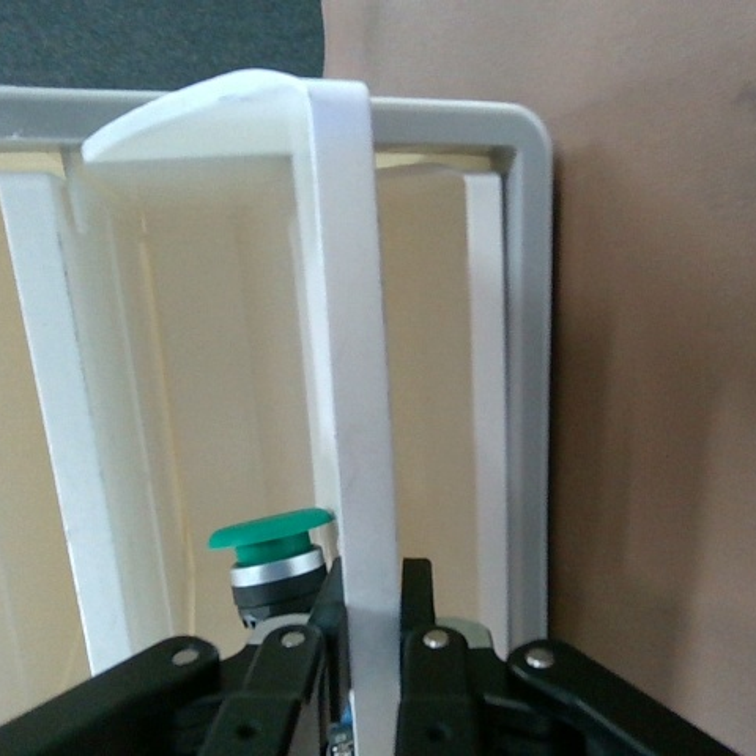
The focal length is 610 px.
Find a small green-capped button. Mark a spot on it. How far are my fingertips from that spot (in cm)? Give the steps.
Where the fingertips would meet: pixel (380, 615), depth: about 16.4 cm
Small green-capped button: pixel (279, 536), depth: about 16.3 cm
Ahead = object depth - fingertip depth = 16.3 - 16.4 = -0.1 cm
Right of the fingertips: about -2.7 cm
Down from the fingertips: about -2.2 cm
Straight-line distance = sqrt(ahead^2 + right^2 + down^2) = sqrt((-0.1)^2 + (-2.7)^2 + (-2.2)^2) = 3.5 cm
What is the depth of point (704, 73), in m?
0.14
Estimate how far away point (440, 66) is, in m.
0.29
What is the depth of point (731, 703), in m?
0.15
